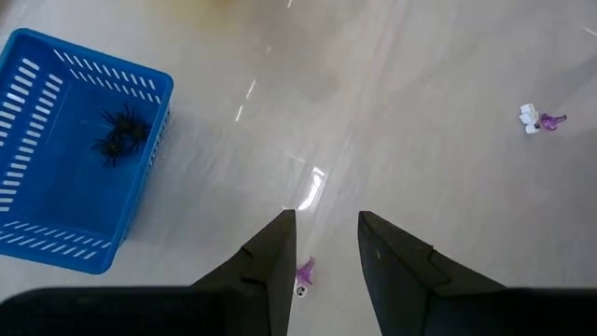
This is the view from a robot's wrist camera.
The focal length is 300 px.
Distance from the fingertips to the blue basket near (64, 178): 25.8 cm.
